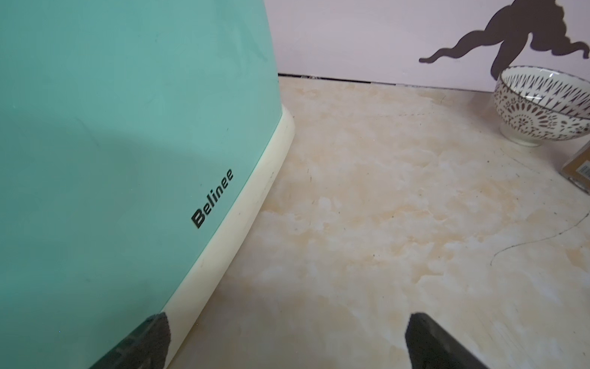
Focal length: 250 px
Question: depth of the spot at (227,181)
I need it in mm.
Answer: 170 millimetres.

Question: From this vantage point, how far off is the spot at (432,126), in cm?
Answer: 34.5 centimetres.

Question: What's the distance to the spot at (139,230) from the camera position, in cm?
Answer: 11.5 centimetres.

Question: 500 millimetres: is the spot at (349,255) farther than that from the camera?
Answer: No.

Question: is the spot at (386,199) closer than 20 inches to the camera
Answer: Yes.

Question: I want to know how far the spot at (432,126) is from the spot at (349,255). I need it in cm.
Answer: 22.8 centimetres.

